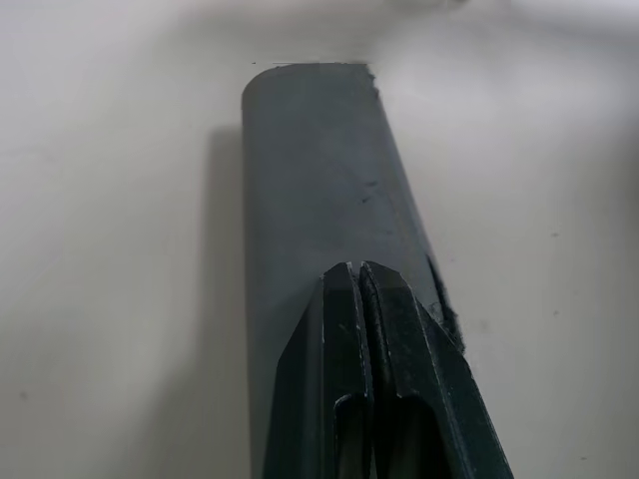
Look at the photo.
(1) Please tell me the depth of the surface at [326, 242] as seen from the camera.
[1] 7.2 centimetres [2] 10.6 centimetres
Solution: 2
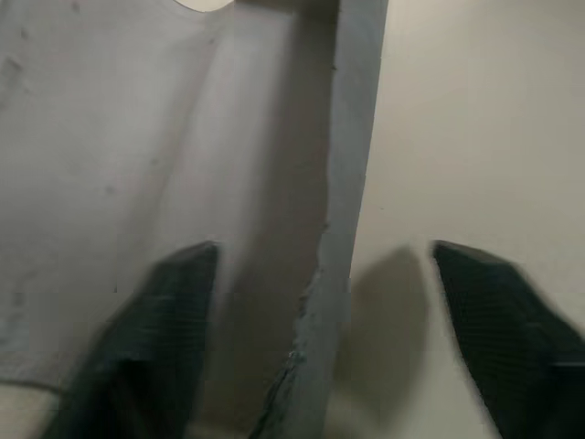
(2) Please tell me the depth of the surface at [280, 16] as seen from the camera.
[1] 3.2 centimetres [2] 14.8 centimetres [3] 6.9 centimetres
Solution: 2
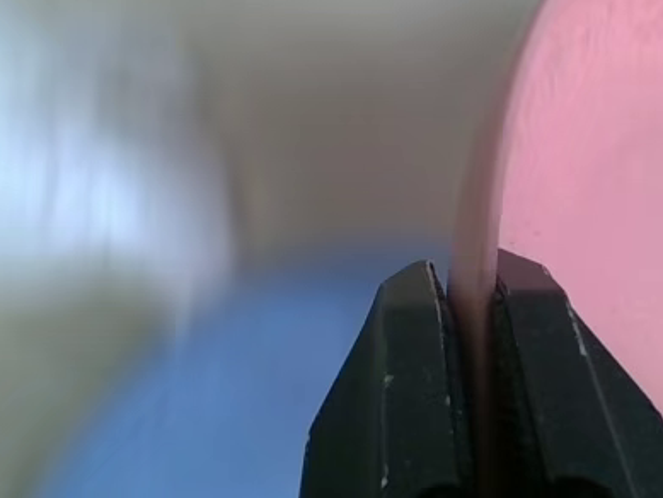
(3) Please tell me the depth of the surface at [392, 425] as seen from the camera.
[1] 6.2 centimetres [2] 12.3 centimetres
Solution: 1
